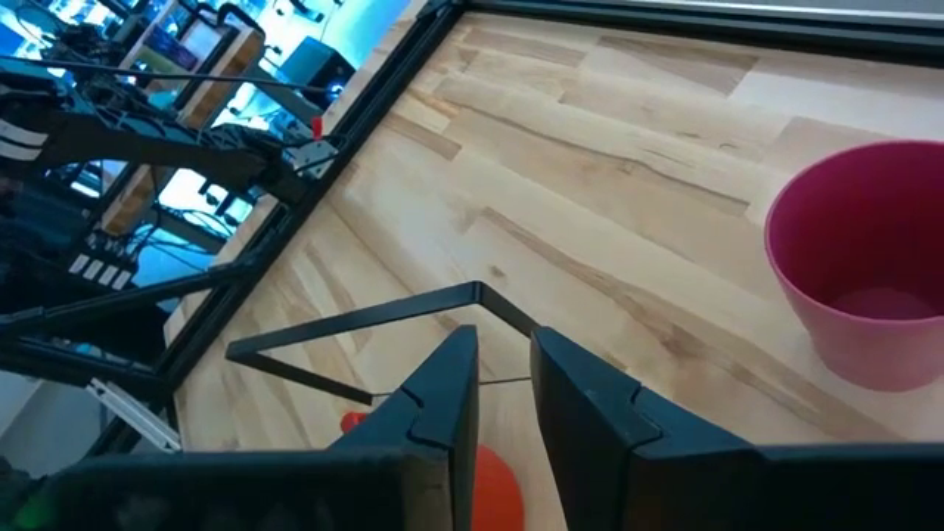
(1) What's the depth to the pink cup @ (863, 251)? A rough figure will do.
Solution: 25 centimeters
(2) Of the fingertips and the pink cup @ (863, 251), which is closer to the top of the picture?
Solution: the pink cup @ (863, 251)
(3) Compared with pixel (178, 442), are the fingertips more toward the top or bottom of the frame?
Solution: top
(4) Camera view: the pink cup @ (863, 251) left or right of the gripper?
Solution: right
